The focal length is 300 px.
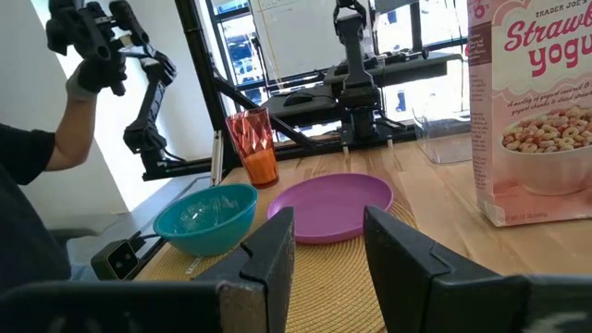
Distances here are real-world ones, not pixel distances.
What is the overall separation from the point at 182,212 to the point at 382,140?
0.480 metres

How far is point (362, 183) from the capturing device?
0.513m

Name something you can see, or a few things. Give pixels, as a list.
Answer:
- person (38, 158)

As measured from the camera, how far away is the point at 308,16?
3029 mm

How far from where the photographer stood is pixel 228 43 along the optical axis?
3468 millimetres

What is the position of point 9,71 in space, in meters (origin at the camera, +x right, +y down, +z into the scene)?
(-2.121, -0.700, 2.169)

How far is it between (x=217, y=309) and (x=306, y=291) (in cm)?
32.1

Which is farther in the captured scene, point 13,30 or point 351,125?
point 13,30

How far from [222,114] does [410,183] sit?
0.480 meters

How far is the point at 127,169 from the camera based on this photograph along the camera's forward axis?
9.141 feet

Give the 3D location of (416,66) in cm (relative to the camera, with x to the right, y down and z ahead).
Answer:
(37.7, -33.7, 98.8)

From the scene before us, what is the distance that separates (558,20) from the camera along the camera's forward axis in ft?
0.904

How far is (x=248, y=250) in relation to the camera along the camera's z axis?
7.2cm

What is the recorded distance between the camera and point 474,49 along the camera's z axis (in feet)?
1.014

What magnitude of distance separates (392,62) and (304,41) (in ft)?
7.530

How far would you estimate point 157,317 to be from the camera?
36mm

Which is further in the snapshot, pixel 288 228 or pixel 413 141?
pixel 413 141

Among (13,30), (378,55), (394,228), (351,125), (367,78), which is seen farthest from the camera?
(13,30)
